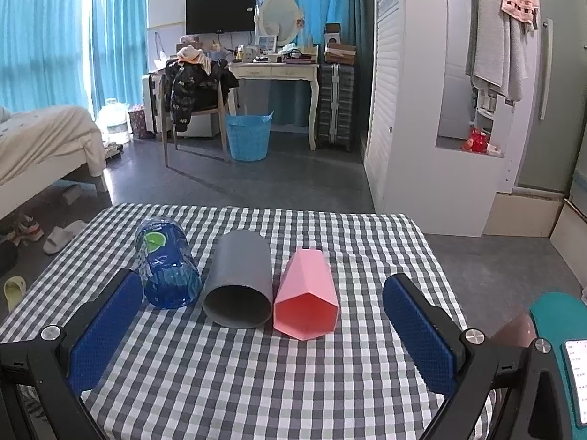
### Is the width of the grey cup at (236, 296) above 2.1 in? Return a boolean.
True

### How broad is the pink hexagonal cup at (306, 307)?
2.2 in

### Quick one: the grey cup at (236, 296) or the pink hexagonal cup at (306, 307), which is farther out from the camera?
The grey cup

